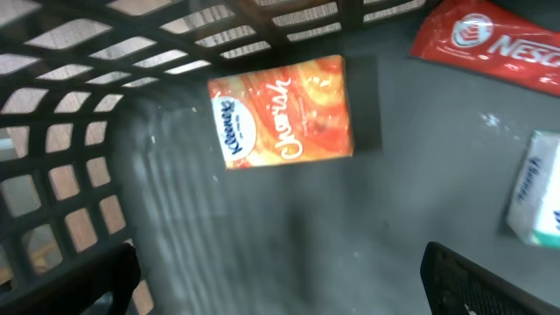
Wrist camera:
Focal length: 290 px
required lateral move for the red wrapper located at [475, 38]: Right.
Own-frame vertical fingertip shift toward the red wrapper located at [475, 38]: Up.
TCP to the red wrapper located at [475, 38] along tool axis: 66mm.
